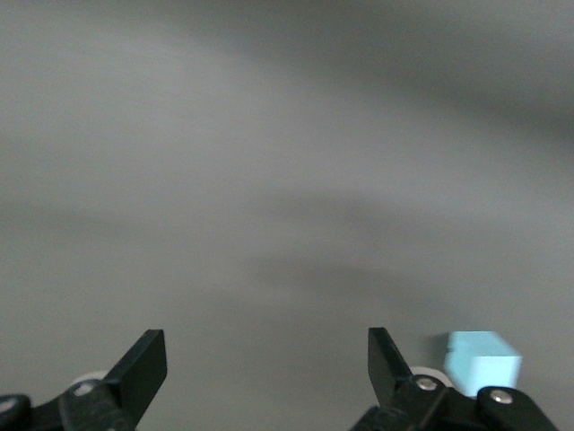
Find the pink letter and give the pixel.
I can't find the pink letter in this picture.
At which pixel can you see the blue cube, and how far away, in metres?
(482, 361), 0.446 m
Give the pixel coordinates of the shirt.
I don't see any shirt in this image.
